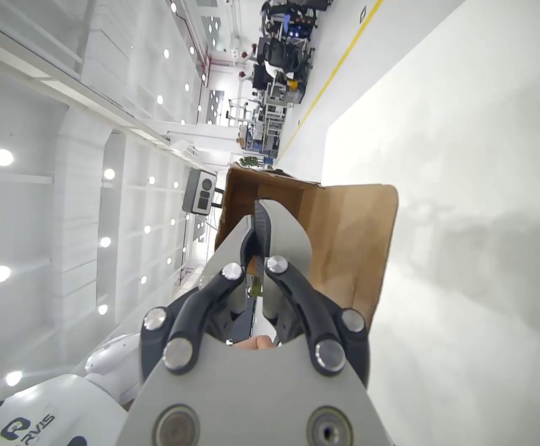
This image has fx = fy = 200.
Not the pixel distance, the real one: how far is the point at (424, 140) from the point at (280, 264) in m?

Around 0.31 meters.

So how far away from us is the point at (184, 147) in this picture in m?

Around 4.34 meters.

Of the point at (150, 224) and the point at (280, 264), which sits deeper in the scene?

The point at (150, 224).

Need to know the nearer one: the point at (122, 139) or the point at (70, 251).

The point at (70, 251).

Where along the depth axis is the point at (424, 140), counting from the camera in m?

Around 0.27 meters.

Looking at this photo, what's the depth of the point at (106, 112) in m?

Around 3.25 meters.

dist the point at (150, 224) to the point at (70, 251) in m?

Around 1.80 meters.

For the log: distance between the point at (122, 139) and the point at (106, 112) in m?

Around 0.91 meters.

